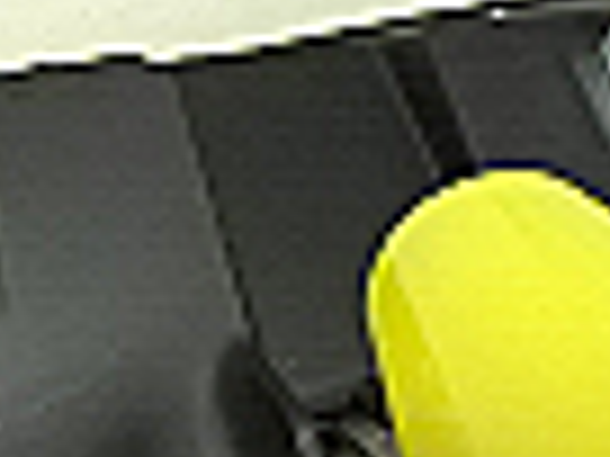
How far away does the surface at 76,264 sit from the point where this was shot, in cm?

44.4 centimetres from the camera.

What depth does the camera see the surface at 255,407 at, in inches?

Depth: 17.3 inches.

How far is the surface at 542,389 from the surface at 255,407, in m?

~0.325 metres

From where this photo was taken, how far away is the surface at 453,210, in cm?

Depth: 17.6 centimetres.

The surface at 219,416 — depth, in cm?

Depth: 43.9 centimetres.

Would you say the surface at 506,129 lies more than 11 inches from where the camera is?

yes

